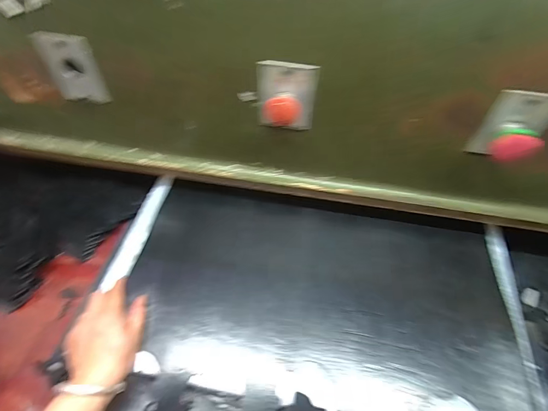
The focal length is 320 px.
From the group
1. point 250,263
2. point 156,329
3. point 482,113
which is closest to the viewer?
point 482,113

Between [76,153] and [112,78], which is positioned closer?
[112,78]

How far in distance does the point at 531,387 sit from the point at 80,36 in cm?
69.8

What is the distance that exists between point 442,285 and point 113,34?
0.544 m

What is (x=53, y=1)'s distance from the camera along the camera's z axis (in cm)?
35.6

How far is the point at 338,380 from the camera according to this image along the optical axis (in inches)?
15.61

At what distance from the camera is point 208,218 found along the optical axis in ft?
1.719

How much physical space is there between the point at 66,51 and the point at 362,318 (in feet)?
1.690

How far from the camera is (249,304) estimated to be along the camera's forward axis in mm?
449

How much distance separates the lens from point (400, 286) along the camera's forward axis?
45.8 centimetres

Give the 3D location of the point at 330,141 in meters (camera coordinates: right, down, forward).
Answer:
(0.081, -0.091, 0.457)

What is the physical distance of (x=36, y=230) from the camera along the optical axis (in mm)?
522

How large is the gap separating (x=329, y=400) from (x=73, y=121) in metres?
0.532

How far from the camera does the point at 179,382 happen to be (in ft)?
1.287

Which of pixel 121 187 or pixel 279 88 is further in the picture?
pixel 121 187

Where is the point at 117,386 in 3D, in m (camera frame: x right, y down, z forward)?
(-0.181, 0.210, 0.370)

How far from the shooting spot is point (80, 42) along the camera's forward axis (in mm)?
390

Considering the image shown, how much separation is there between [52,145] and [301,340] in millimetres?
500

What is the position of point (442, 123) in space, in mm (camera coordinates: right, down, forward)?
(208, -101, 394)

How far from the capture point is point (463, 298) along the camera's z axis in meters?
0.458

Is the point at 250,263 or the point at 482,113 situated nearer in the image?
the point at 482,113

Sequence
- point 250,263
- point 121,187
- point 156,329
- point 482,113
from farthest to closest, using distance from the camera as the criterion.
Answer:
point 121,187, point 250,263, point 156,329, point 482,113
